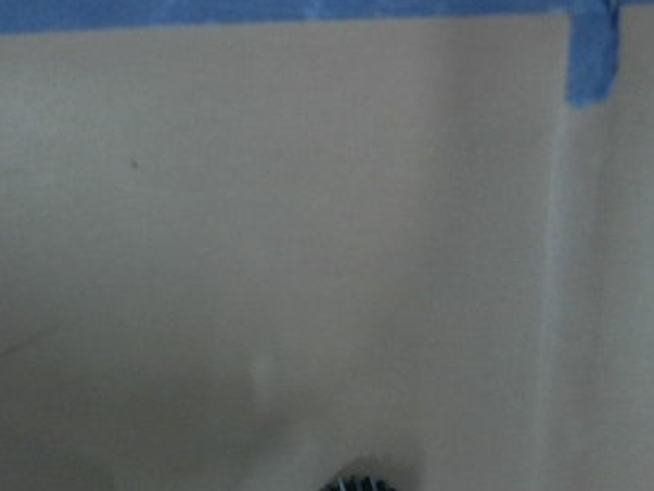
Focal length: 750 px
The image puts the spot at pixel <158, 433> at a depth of six inches.
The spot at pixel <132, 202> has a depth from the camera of six inches.
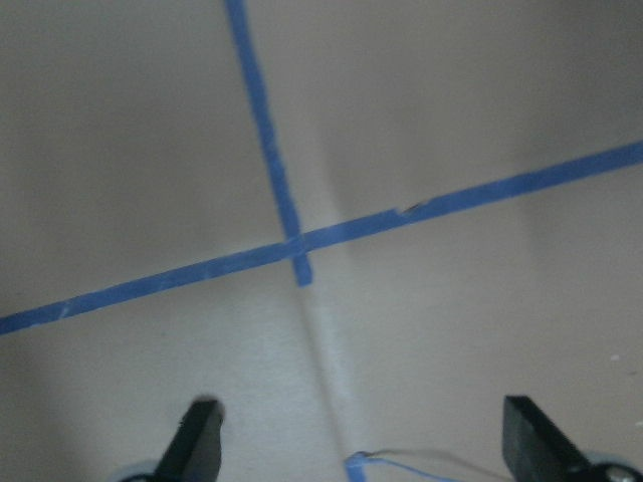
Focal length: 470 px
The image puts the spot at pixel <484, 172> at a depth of nine inches.
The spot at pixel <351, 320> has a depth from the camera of ten inches.
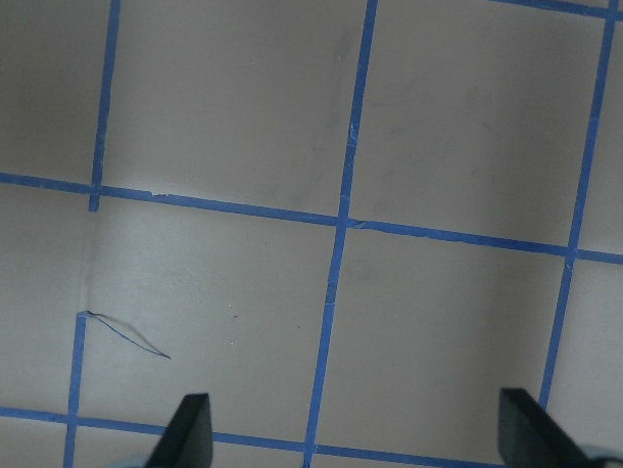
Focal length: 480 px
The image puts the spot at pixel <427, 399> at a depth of twenty inches.
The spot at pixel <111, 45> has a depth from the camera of eighteen inches.
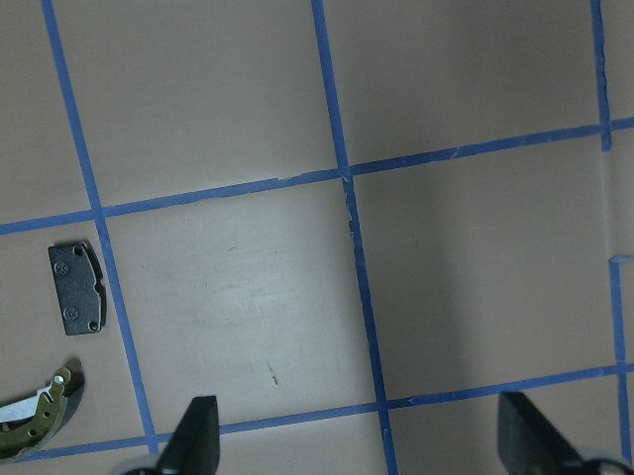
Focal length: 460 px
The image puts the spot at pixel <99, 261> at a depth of eighteen inches.
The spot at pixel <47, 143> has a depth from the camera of seventeen inches.
